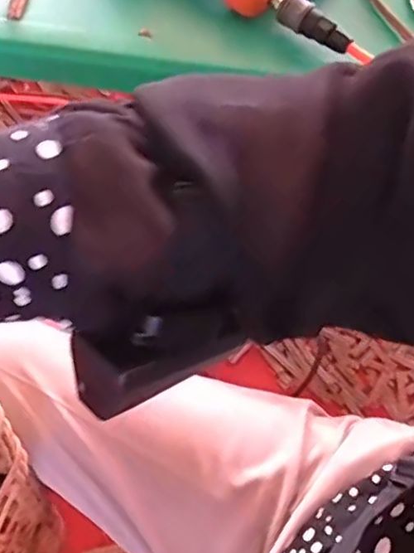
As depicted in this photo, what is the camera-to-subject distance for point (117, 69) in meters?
0.549

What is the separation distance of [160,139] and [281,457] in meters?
0.295

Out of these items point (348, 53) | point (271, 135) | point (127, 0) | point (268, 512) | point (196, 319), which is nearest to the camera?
point (271, 135)

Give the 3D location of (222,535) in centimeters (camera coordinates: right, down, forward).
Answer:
(1.0, 17.1, 41.3)

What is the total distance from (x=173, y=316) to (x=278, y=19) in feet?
1.377

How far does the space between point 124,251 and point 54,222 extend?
23mm

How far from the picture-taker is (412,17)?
1.887ft

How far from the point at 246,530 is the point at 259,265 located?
0.258 m

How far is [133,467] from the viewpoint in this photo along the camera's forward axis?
0.412 meters

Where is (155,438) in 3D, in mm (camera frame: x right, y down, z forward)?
(-35, 109, 414)

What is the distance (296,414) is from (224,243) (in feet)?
0.971

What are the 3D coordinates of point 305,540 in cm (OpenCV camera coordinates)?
(5.9, 15.8, 37.7)

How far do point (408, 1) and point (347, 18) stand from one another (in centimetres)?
5.8

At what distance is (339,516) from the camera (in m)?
0.382

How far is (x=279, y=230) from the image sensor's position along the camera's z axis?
0.212 meters

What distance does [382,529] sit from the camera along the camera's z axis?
0.242 meters

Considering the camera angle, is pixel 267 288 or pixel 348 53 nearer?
pixel 267 288

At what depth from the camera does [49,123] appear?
0.183 metres

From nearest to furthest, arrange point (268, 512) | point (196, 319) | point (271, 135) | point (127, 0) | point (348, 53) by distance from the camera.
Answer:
point (271, 135), point (196, 319), point (268, 512), point (348, 53), point (127, 0)

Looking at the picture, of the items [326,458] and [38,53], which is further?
[38,53]

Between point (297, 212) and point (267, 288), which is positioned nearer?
point (297, 212)

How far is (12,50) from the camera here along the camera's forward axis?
1.773 feet

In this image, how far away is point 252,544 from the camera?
41.3 centimetres
